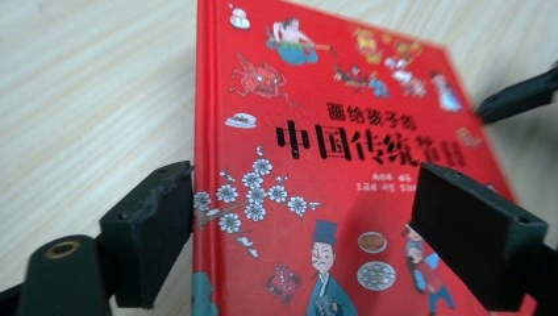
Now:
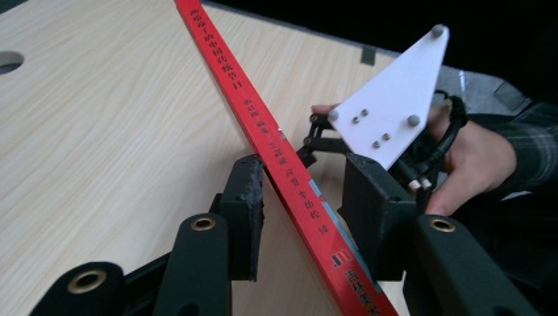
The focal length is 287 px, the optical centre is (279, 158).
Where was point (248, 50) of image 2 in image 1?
out of view
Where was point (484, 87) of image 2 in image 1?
out of view
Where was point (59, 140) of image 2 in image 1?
out of view
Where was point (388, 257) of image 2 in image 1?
on the gripper
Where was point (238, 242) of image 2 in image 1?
on the gripper
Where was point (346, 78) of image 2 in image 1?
out of view
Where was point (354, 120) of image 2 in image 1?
out of view
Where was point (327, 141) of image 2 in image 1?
moved
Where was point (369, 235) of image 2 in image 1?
on the gripper
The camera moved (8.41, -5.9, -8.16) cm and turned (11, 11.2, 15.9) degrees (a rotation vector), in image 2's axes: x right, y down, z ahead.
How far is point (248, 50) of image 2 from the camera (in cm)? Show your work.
Same point in image 1: out of view, so can't triangulate
Estimated depth ≈ 41.6 cm
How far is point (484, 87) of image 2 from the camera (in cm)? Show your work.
Same point in image 1: out of view, so can't triangulate
Estimated depth ≈ 156.7 cm
